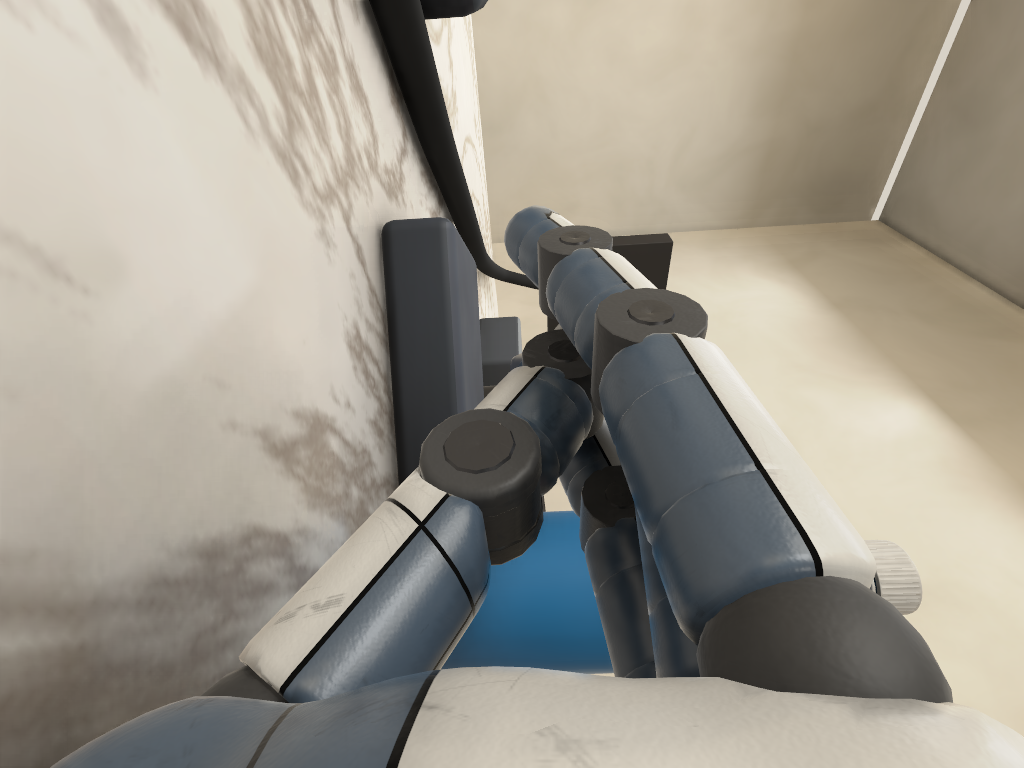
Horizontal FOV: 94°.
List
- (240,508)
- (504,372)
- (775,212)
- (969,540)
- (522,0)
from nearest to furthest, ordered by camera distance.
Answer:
(240,508)
(504,372)
(969,540)
(522,0)
(775,212)

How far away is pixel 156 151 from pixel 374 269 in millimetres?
107

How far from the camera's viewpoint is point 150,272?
72 millimetres

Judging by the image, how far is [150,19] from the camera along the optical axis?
0.075 meters

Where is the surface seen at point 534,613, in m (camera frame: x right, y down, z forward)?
(0.009, 0.092, 0.193)

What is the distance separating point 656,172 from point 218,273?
270.2 cm

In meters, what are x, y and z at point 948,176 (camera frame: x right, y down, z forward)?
(1.925, -0.915, 2.126)

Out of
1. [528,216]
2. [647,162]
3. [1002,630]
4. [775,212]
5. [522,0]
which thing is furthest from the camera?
[775,212]

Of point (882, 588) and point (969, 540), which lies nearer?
point (882, 588)

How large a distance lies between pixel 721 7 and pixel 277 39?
2612 mm

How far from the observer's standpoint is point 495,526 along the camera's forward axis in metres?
0.083

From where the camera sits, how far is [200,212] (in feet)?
0.277

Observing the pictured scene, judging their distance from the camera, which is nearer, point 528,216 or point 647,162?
point 528,216

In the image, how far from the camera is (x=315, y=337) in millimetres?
128

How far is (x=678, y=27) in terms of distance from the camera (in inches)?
81.68

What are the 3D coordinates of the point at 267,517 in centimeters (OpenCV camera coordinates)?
(-5.1, 2.8, 10.1)

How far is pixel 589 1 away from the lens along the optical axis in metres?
2.018

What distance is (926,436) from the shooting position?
137.4 centimetres

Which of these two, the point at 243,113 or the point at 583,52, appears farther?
the point at 583,52

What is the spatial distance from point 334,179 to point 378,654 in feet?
0.441

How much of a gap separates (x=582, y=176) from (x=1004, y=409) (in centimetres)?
188.7

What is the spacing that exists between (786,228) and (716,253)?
51.3cm

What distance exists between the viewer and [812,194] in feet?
8.271
